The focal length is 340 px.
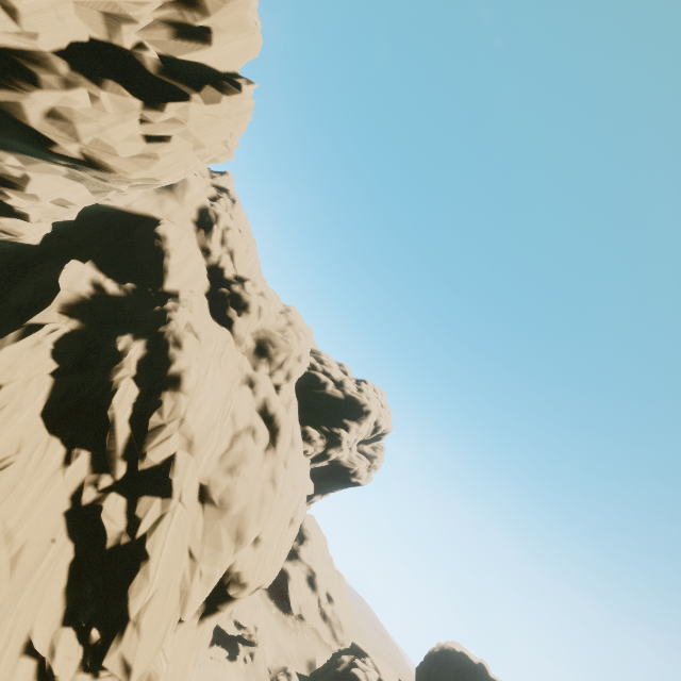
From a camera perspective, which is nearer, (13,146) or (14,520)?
(13,146)

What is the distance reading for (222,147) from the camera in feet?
57.1

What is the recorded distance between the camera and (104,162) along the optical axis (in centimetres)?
1284

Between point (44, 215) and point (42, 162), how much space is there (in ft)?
18.3

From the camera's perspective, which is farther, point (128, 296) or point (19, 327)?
point (128, 296)

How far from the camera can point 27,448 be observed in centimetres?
1538

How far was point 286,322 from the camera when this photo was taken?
124 ft

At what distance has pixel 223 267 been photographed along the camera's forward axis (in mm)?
35250

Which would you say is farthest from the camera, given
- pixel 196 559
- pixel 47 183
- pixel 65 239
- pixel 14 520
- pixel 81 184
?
pixel 65 239

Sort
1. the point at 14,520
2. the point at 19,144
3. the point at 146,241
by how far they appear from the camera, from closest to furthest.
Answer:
the point at 19,144
the point at 14,520
the point at 146,241

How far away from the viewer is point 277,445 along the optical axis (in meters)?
27.1

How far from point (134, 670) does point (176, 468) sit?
8.42m

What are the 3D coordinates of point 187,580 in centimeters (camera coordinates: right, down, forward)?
(-801, 1259, 1786)

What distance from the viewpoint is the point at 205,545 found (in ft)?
64.0

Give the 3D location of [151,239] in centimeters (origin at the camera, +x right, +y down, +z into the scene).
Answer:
(-1527, -813, 2753)

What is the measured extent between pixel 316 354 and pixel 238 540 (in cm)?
3195

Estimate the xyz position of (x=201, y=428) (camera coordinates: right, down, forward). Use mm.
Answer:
(-8838, 5587, 21672)

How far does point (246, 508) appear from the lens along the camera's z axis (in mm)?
22312

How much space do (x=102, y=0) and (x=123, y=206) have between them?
19554mm

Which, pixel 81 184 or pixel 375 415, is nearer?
pixel 81 184

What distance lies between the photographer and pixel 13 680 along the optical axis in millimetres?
12000

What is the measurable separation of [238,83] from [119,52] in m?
4.77

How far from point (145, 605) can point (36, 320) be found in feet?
52.6
